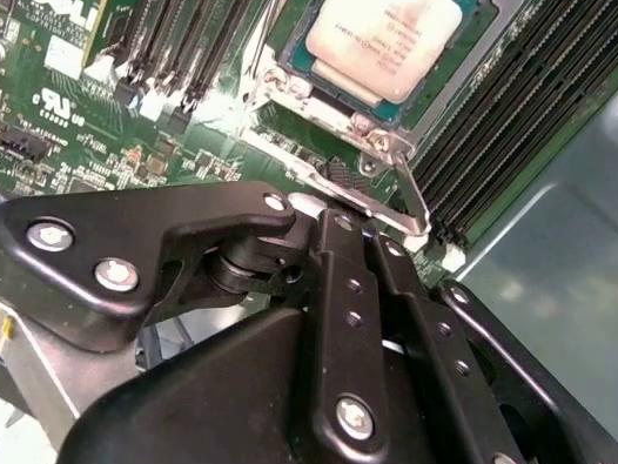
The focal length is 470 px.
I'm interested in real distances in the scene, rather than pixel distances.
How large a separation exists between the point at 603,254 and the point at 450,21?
9.3 centimetres

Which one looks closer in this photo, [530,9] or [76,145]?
[530,9]

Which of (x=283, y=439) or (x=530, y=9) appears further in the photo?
(x=530, y=9)

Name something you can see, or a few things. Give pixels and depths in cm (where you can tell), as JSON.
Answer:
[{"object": "socket", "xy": [279, 87], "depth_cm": 17.0}, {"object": "wire lever", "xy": [404, 187]}]

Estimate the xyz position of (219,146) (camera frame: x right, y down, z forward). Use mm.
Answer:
(-37, -35, 189)

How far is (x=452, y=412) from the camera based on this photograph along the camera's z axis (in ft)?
0.241

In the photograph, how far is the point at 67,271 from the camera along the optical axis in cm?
6.5

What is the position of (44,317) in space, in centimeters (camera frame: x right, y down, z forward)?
(-3.9, 1.3, 6.7)

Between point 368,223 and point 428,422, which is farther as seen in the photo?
point 368,223

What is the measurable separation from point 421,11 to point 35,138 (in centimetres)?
15.6

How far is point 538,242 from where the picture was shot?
0.183 metres

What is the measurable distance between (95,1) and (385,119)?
0.368ft

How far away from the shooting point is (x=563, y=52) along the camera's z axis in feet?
0.551

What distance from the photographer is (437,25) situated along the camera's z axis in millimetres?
157

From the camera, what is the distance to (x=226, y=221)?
98mm

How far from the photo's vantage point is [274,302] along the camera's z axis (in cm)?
11.5

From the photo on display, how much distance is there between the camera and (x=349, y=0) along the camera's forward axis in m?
0.153
